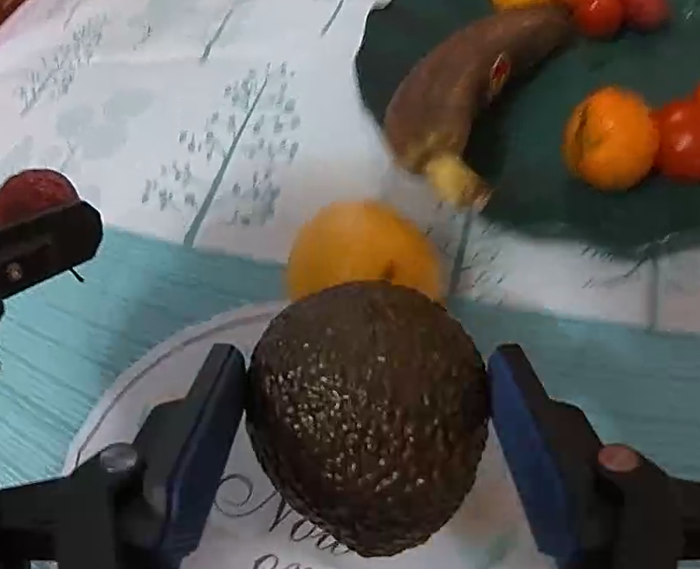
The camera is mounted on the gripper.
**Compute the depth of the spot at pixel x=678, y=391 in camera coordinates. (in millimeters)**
165 millimeters

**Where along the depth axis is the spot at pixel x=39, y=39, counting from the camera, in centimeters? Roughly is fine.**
42 centimeters

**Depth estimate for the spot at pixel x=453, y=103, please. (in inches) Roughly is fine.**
8 inches

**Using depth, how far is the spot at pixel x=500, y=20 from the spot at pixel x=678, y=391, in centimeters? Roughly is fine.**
18 centimeters

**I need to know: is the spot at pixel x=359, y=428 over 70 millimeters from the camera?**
yes

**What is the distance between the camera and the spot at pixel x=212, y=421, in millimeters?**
99 millimeters

